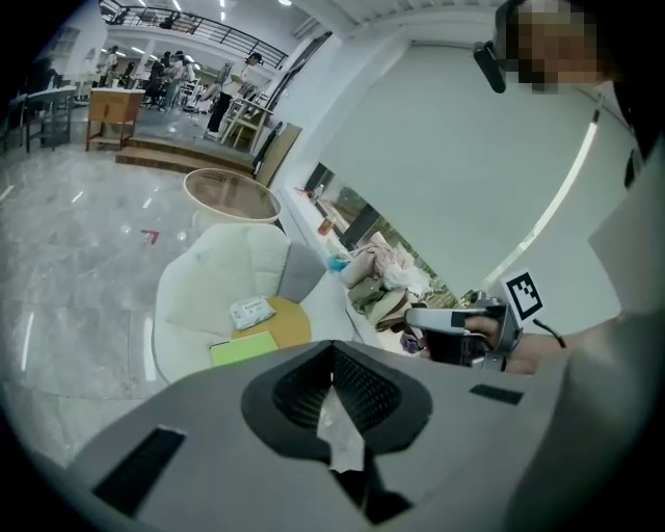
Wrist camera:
(1) Taking 380 cm as the threshold, is point x=227, y=163 beyond it from the camera? True or false?
Solution: False.
(2) How far from the camera would you say point x=324, y=268 is? In centimetres, please. Round it. Number only.
Solution: 94
(3) Between point x=195, y=264 and point x=220, y=184, which is further from where the shot was taken?
Solution: point x=220, y=184
(4) depth of point x=342, y=194
In centimetres, please. Round it. Number only.
Solution: 169
